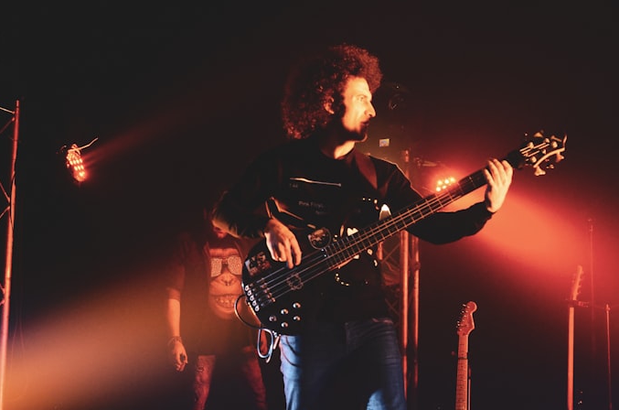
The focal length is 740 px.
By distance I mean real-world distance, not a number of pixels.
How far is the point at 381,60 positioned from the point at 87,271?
3422mm

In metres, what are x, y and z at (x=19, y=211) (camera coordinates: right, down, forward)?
(-2.48, 0.06, 6.37)

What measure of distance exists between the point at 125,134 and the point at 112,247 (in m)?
1.03

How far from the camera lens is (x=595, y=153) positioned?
7089 millimetres

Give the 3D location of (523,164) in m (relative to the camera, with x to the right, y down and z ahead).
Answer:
(0.94, -0.18, 3.22)

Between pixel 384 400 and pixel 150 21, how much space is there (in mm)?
4718

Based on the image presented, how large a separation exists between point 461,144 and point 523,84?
82 cm

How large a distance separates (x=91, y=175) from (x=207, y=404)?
2297mm

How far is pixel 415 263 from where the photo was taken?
6153 millimetres

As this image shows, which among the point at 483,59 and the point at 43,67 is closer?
the point at 43,67

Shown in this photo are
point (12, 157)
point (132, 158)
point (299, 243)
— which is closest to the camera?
point (299, 243)

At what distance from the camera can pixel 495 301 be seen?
730 centimetres

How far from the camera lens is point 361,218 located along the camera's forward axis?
3.06 m

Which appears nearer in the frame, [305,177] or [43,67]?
[305,177]

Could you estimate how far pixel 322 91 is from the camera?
11.3 ft

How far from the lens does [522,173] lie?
7323 mm

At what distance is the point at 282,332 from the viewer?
2.92 meters

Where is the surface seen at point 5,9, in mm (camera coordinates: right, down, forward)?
(-2275, -1456, 5623)

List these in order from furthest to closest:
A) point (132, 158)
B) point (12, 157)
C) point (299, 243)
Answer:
point (132, 158)
point (12, 157)
point (299, 243)

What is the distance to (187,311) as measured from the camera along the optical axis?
617 cm

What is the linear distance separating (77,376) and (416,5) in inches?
180

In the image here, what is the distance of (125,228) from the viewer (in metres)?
6.75

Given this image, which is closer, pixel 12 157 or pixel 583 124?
pixel 12 157
